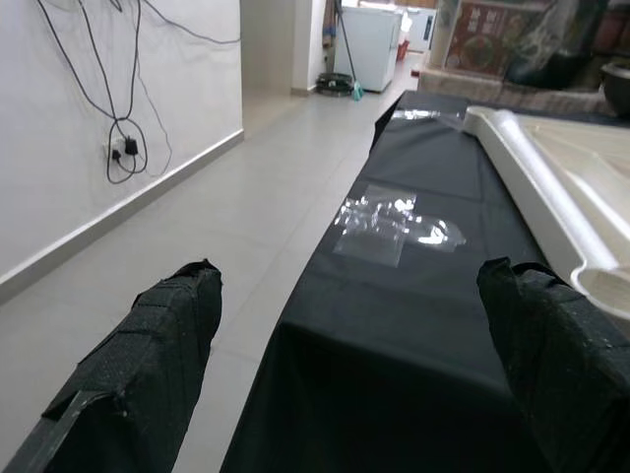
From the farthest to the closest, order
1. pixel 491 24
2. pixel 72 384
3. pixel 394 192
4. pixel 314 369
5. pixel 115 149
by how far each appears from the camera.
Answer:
pixel 115 149
pixel 491 24
pixel 394 192
pixel 314 369
pixel 72 384

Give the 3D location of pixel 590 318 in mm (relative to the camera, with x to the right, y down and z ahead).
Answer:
(50, 15, 71)

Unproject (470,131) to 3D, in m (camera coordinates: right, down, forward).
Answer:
(0.255, -0.168, 0.651)

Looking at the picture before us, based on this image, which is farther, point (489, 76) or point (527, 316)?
point (489, 76)

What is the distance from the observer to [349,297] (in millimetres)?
294

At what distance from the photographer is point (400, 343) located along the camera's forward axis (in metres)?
0.26

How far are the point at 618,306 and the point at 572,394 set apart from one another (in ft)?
0.79

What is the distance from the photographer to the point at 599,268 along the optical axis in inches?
11.31

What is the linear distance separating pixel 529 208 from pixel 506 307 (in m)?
0.36

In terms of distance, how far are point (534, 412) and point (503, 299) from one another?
24 millimetres

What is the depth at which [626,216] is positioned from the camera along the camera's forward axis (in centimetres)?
37.7

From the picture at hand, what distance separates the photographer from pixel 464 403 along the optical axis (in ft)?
0.75

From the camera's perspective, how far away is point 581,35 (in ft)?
3.62

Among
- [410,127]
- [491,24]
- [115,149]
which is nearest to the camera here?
[410,127]

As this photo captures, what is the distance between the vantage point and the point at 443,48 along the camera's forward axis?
1.20 metres

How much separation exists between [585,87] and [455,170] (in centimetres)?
92.5

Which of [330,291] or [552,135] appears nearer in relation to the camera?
[330,291]

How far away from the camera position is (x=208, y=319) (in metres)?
0.09

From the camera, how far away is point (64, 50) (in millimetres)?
1274

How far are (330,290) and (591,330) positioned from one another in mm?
234

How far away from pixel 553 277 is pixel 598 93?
1.34 meters

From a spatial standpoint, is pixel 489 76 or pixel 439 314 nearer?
pixel 439 314

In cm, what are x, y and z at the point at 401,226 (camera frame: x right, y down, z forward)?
(8.4, -0.8, 38.8)
